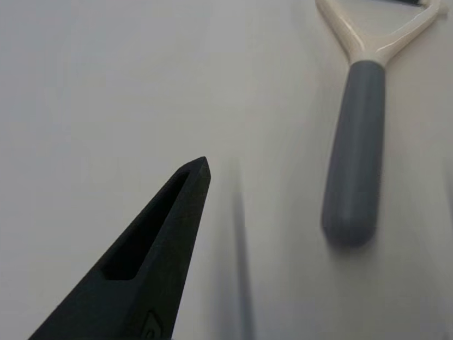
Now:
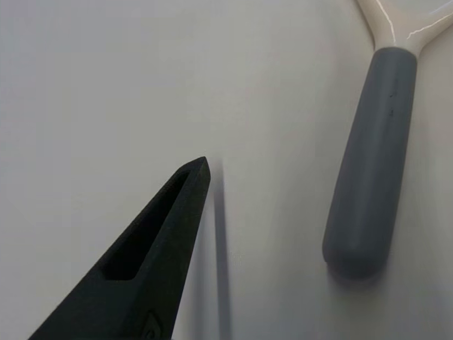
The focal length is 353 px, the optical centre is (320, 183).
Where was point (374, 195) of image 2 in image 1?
[359, 176]
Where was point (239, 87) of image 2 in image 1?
[241, 102]
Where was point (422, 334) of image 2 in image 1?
[413, 297]
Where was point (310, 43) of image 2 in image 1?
[297, 64]
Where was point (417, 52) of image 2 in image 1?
[385, 64]
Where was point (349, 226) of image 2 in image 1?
[340, 202]
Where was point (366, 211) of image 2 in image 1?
[353, 189]
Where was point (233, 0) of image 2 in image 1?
[231, 35]
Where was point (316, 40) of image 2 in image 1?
[302, 61]
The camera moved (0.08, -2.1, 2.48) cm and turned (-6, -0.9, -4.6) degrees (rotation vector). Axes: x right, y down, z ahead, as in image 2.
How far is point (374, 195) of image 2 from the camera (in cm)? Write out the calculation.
Match in image 1: (359, 176)
Lens distortion: small
Corrected for the turn = (359, 176) rotated by (6, 0.9, 4.6) degrees = (367, 142)
Disparity in y = 142 - 195 = -53 px
Pixels from centre = 142 - 183 = -41 px
Depth = (focal length * move down - pixels from centre * move ahead) / disparity = (353 * (-2.1) - (-41) * 2.48) / (-53) = (-741.3 - (-101.68)) / (-53) = -639.62 / (-53) = 12.1 cm
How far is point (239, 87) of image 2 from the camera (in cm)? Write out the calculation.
Match in image 1: (241, 102)
Lens distortion: small
Corrected for the turn = (241, 102) rotated by (6, 0.9, 4.6) degrees = (253, 56)
Disparity in y = 56 - 87 = -31 px
Pixels from centre = 56 - 183 = -127 px
Depth = (focal length * move down - pixels from centre * move ahead) / disparity = (353 * (-2.1) - (-127) * 2.48) / (-31) = (-741.3 - (-314.96)) / (-31) = -426.34 / (-31) = 13.8 cm
